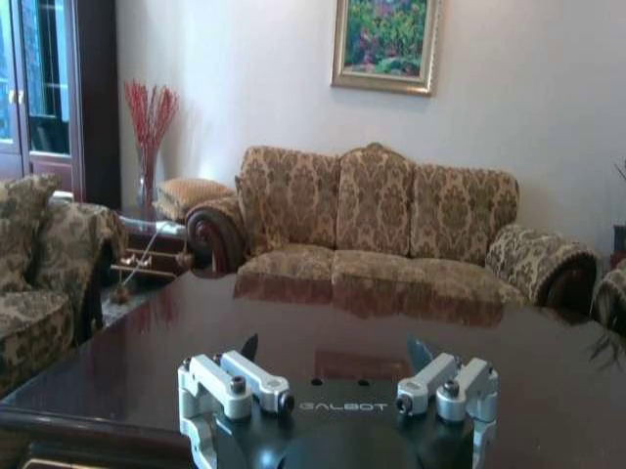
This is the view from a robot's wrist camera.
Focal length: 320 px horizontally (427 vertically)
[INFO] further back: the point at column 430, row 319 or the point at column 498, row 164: point at column 498, row 164
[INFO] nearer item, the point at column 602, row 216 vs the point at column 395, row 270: point at column 395, row 270
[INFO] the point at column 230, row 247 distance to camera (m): 1.9
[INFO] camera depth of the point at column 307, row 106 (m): 2.6
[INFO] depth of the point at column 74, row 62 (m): 2.3
